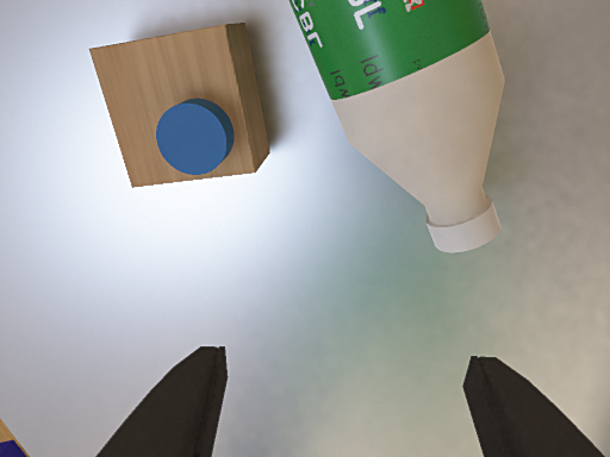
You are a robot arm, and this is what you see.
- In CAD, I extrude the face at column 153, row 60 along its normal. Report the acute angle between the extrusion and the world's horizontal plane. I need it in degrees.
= 90
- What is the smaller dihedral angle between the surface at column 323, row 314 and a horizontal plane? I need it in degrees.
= 0
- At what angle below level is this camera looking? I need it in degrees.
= 65
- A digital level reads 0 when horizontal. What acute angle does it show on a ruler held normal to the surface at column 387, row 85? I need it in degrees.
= 74
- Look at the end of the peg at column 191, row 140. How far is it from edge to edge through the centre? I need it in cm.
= 3.1
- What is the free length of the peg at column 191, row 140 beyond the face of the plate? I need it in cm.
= 1.3
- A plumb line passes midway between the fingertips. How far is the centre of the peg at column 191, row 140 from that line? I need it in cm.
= 7.8
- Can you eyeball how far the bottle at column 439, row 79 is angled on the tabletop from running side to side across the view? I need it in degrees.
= 66
